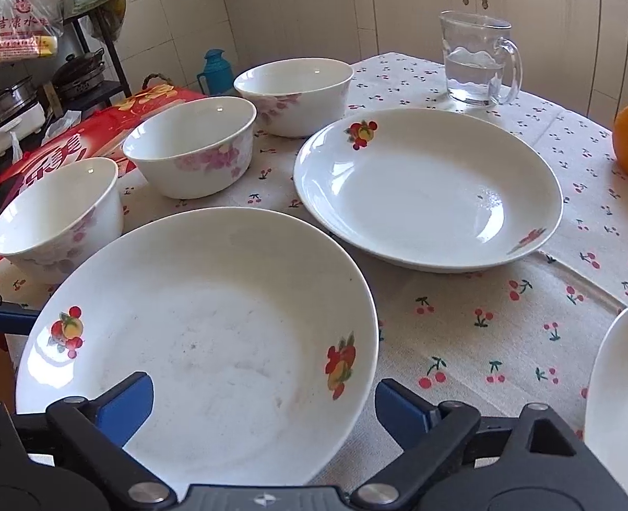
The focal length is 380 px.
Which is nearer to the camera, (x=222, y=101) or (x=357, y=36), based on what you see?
(x=222, y=101)

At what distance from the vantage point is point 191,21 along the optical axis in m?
1.507

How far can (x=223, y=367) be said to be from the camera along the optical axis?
181 mm

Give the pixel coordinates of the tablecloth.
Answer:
(461, 329)

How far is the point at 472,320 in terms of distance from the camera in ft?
0.639

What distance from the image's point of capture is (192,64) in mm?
1628

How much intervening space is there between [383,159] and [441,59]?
1.035m

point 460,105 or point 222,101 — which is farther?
point 460,105

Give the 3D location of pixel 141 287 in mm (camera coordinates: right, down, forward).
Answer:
(-103, 18, 216)

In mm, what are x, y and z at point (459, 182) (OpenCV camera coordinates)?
(111, -56, 279)

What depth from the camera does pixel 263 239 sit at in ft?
0.712

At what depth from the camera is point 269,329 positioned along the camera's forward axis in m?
0.194

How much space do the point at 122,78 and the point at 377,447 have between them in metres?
1.399

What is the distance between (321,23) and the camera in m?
1.329

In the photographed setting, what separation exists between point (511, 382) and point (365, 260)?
11.0 centimetres

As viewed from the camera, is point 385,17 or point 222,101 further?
point 385,17

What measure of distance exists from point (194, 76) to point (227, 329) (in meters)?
1.794

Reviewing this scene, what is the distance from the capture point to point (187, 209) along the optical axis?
0.949ft

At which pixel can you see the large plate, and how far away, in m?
(205, 339), 0.194 m
